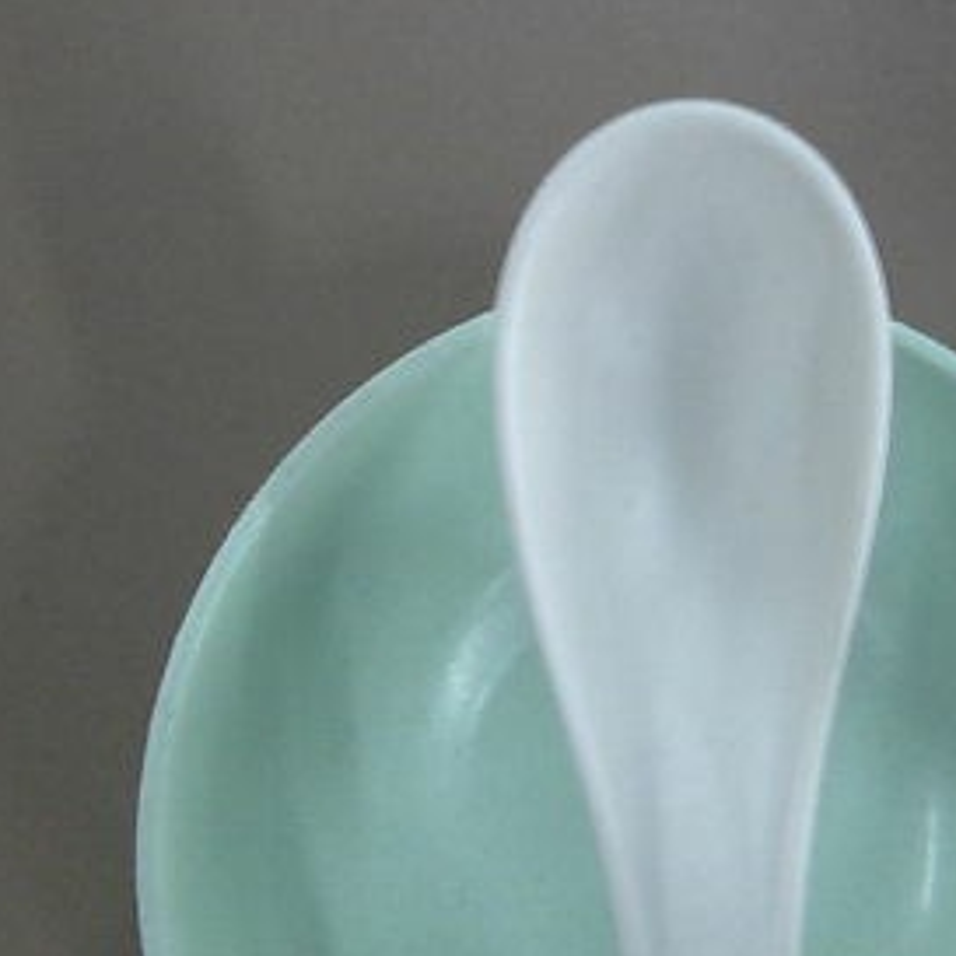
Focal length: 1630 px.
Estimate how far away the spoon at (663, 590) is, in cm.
15.2
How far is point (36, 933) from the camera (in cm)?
24.1
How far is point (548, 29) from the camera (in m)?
0.284
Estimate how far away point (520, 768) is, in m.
0.244
